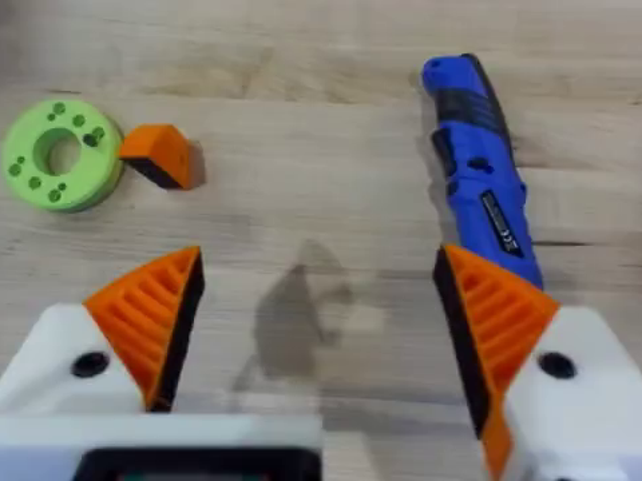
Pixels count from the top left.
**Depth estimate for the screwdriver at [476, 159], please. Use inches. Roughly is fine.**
14 in

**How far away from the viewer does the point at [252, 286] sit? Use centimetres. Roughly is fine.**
37 cm

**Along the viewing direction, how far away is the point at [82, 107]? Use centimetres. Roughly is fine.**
37 cm

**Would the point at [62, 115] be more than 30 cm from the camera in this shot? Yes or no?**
yes

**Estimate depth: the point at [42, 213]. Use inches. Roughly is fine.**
15 in

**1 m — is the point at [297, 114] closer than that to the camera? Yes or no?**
yes

